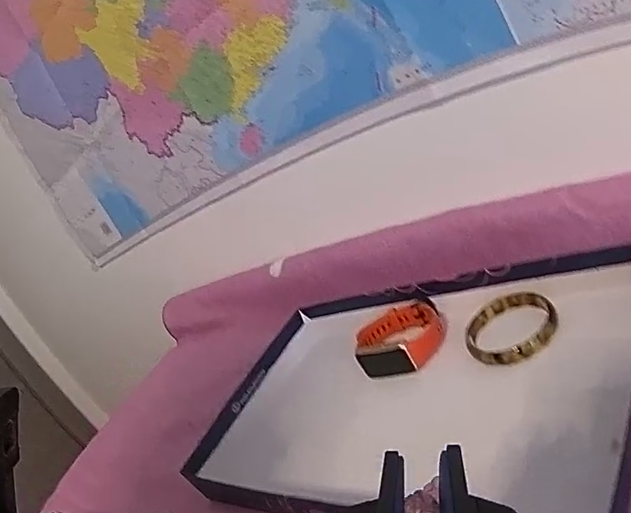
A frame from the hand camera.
Estimate the camera's range to point (507, 491). Reply in plain English. Looks like 211 mm.
So how far away from us is point (629, 215) in this picture? Reply in plain English. I'd estimate 312 mm.
I'd like the distance from the camera to point (494, 167). Reply in plain English. Point (494, 167) sits about 385 mm away.
Looking at this photo, what's the depth of point (379, 17)? Reply in plain English. Approximately 364 mm.
Are the camera and point (133, 3) separated by more than 200 mm? Write 1 for yes and 0 for no. 1
What's the camera depth reading for point (132, 237)? Reply in plain English. Around 747 mm.
If I'm looking through this camera, how far away is point (409, 445)? Reply in plain English. Roughly 277 mm.
